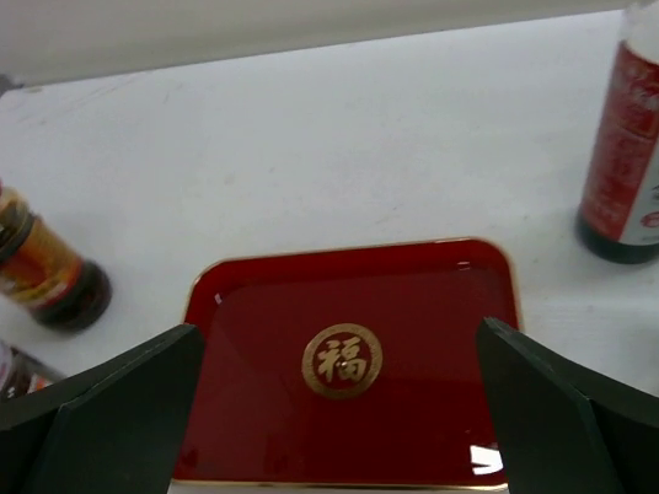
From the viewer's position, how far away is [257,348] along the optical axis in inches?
13.89

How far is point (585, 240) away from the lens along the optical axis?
328 mm

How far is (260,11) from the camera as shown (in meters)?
0.60

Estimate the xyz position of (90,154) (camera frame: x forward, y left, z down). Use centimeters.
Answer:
(56.4, 27.1, -10.5)

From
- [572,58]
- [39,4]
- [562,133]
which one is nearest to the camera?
[562,133]

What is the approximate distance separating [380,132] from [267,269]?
0.583ft

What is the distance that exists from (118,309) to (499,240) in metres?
0.32

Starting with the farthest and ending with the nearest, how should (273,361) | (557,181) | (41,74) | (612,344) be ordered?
(41,74) > (557,181) > (273,361) > (612,344)

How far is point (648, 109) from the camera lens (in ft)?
0.74

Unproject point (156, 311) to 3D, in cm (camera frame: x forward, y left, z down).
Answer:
(39.9, 14.1, 5.3)

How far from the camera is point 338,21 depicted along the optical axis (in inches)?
23.07

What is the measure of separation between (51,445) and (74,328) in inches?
14.44

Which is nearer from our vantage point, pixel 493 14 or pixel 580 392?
pixel 580 392

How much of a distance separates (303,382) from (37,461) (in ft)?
0.86

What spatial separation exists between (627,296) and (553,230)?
7.0cm

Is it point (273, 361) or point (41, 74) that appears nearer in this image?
point (273, 361)

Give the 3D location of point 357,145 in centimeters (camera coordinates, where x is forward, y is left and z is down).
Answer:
(45.8, -2.6, -9.5)

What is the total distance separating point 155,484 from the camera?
11.3 centimetres

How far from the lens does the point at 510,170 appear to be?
39.3 cm

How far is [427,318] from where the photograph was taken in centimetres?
33.1

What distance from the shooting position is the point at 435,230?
0.38 meters

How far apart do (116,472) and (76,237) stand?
440mm

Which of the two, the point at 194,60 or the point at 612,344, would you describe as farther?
the point at 194,60
